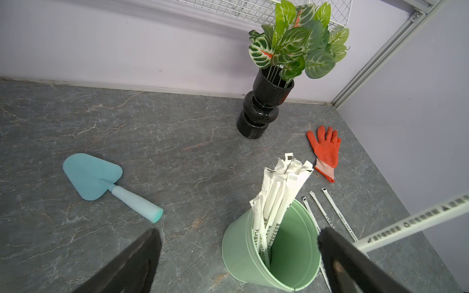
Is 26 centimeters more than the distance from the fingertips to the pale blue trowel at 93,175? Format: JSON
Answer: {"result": false}
